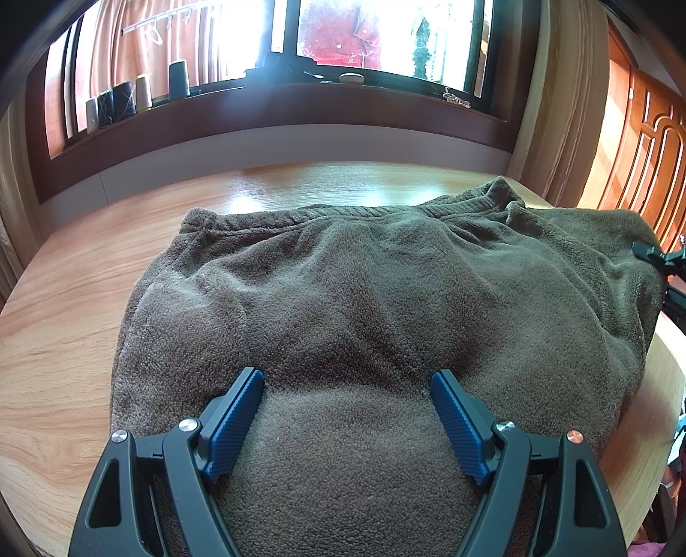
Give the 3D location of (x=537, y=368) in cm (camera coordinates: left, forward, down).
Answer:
(-10.0, 10.6, 3.6)

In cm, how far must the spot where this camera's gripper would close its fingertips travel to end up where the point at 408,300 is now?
4.8

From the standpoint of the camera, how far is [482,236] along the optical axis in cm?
22.1

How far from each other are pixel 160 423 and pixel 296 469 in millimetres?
58

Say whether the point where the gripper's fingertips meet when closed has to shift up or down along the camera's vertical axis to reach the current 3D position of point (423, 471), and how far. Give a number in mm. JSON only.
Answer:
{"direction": "down", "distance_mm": 26}

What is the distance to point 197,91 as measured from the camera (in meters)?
0.399

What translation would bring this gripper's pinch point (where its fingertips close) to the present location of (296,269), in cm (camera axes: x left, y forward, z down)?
(2.7, 2.7, -5.2)

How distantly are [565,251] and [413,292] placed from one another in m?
0.203

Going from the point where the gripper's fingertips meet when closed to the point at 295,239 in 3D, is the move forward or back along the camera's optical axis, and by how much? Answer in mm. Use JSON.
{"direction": "forward", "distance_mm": 49}

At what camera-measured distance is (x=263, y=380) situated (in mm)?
104

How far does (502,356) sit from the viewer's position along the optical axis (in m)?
0.117

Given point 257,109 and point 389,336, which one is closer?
point 389,336

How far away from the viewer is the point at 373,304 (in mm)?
131

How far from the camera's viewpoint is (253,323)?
0.399ft

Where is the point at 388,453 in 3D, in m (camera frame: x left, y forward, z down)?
(-0.016, 0.083, 0.056)

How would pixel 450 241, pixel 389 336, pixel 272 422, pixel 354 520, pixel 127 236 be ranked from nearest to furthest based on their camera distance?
pixel 354 520 < pixel 272 422 < pixel 389 336 < pixel 450 241 < pixel 127 236

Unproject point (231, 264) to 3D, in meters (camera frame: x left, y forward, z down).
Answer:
(0.071, 0.158, -0.021)

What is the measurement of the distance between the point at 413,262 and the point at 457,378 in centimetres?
7.8

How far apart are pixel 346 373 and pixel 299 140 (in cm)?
59.8

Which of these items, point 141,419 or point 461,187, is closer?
point 141,419

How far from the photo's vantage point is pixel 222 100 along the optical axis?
42.2 centimetres

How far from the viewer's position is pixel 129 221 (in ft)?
0.911

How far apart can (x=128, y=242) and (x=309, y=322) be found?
0.936 feet

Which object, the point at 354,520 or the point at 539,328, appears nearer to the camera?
the point at 354,520

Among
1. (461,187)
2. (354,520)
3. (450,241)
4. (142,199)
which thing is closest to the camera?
(354,520)

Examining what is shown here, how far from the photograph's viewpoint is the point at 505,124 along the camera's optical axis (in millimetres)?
590

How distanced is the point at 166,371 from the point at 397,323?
0.110 metres
